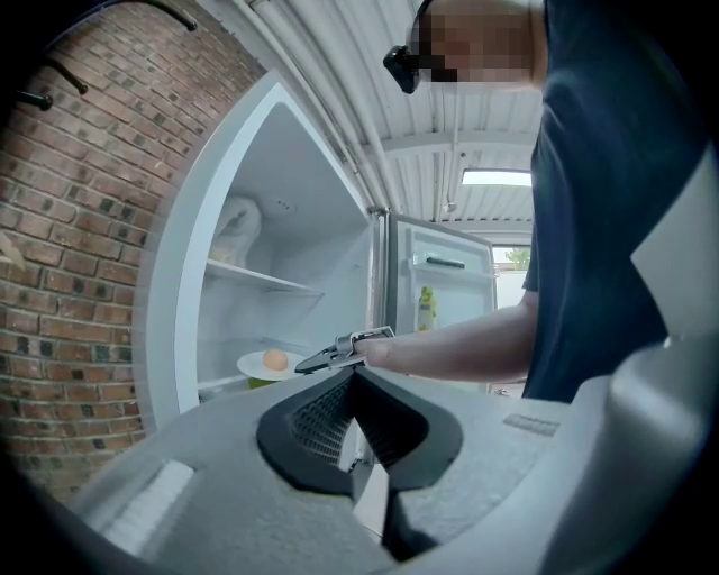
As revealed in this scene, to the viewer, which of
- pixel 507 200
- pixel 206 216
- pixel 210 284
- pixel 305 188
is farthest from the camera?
pixel 507 200

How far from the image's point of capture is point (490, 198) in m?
2.013

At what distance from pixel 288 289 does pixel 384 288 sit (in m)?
0.345

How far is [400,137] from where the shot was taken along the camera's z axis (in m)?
1.421

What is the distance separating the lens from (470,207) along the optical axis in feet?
7.617

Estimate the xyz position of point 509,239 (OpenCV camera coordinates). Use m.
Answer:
(2.736, -0.832, 2.425)

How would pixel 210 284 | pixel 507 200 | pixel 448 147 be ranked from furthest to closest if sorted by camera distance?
1. pixel 507 200
2. pixel 448 147
3. pixel 210 284

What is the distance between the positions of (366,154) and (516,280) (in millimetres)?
3108

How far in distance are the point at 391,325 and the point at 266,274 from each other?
0.523 m

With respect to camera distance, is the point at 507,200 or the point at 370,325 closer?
the point at 370,325

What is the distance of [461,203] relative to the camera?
2.298 m

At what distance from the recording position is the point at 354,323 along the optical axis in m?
0.496

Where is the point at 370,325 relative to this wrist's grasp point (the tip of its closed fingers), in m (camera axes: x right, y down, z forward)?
(0.026, 0.062, 0.373)

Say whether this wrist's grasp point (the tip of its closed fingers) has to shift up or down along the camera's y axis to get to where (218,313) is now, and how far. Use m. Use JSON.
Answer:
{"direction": "down", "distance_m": 0.038}

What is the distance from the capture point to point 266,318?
0.616 m

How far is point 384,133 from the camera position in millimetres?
1391

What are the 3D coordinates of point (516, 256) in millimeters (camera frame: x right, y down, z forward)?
(2855, -525, 2399)

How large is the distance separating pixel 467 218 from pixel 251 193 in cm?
333.4

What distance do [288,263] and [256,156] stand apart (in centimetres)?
41.5

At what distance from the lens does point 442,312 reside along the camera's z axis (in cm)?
49.6

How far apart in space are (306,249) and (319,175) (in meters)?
0.321

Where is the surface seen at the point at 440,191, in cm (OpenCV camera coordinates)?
(117.6, -134.7, 210.3)

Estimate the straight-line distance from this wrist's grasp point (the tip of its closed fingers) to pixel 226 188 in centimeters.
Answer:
19.9

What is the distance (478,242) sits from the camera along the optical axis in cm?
57.7

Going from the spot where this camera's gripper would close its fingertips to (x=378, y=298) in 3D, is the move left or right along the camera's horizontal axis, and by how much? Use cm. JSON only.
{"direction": "right", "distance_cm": 4.8}

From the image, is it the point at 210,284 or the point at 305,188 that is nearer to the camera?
the point at 305,188

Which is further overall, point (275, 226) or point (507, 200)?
point (507, 200)
